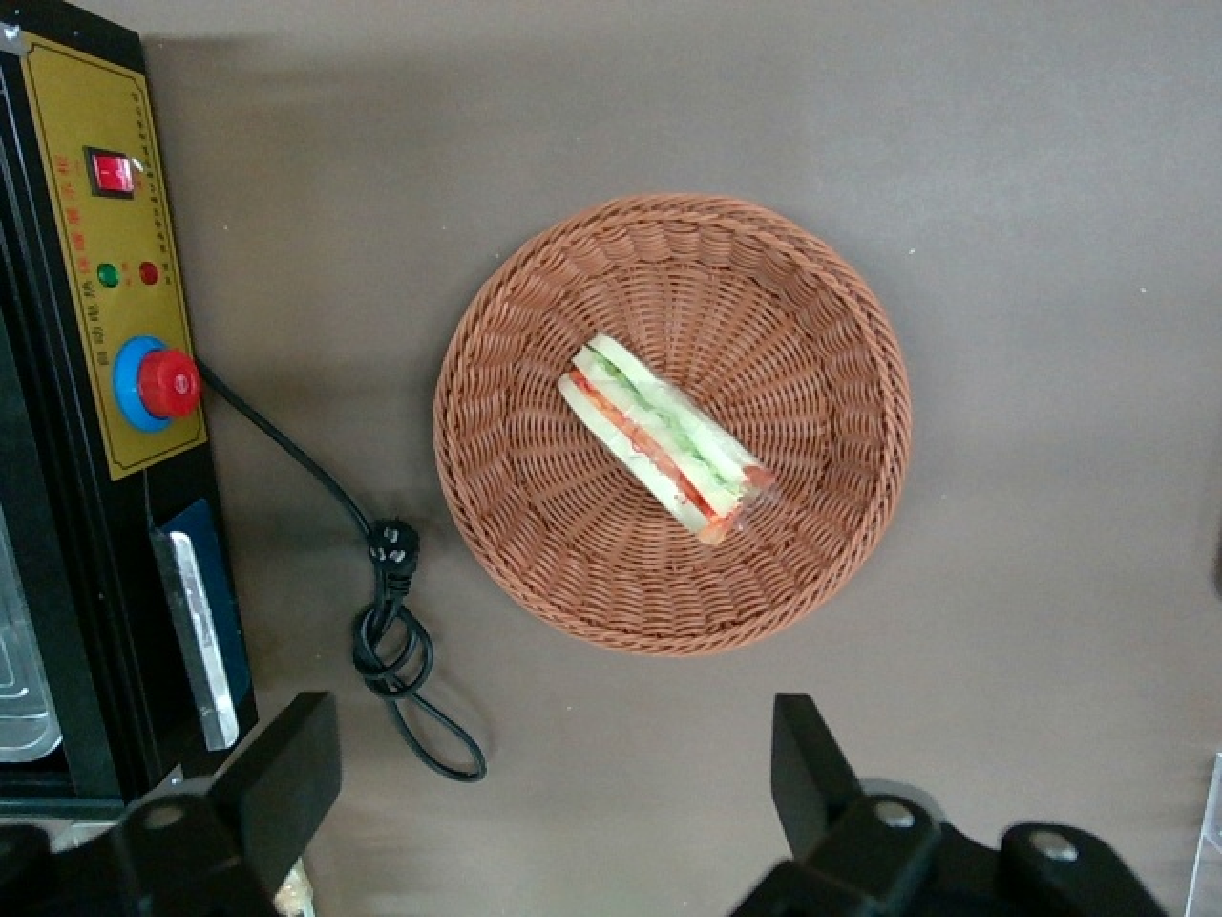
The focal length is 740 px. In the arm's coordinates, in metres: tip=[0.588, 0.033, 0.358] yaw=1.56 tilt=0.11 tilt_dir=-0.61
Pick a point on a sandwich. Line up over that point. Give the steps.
Sandwich: pixel (667, 438)
Where the gripper would land: (620, 438)
Error right in the image ≈ 0.027 m
Error up in the image ≈ 0.002 m
Image right, in the arm's axes = (cos(yaw), sin(yaw)) = (cos(1.56), sin(1.56)) = (0.011, 1.000)
Image up, in the arm's axes = (-sin(yaw), cos(yaw)) = (-1.000, 0.011)
Move = error right × image right + error up × image up = 0.027 × (0.011, 1.000) + 0.002 × (-1.000, 0.011) = (-0.002, 0.027) m
Goal = tip + move = (0.588, 0.033) + (-0.002, 0.027) = (0.586, 0.060) m
Distance to move = √((-0.002)² + 0.027²) = 0.027 m
Lined up to begin with (within 0.02 m)? 0.027 ≥ 0.02, so no
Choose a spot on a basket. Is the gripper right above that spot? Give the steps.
Basket: pixel (497, 497)
Where the gripper would land: (620, 438)
Error right in the image ≈ -0.086 m
Error up in the image ≈ -0.052 m
Image right, in the arm's axes = (cos(yaw), sin(yaw)) = (cos(1.56), sin(1.56)) = (0.011, 1.000)
Image up, in the arm's axes = (-sin(yaw), cos(yaw)) = (-1.000, 0.011)
Move = error right × image right + error up × image up = -0.086 × (0.011, 1.000) + (-0.052) × (-1.000, 0.011) = (0.051, -0.087) m
Goal = tip + move = (0.588, 0.033) + (0.051, -0.087) = (0.639, -0.054) m
Distance to move = √(0.051² + (-0.087)²) = 0.101 m
Lined up (within 0.02 m)? 0.101 ≥ 0.02, so no
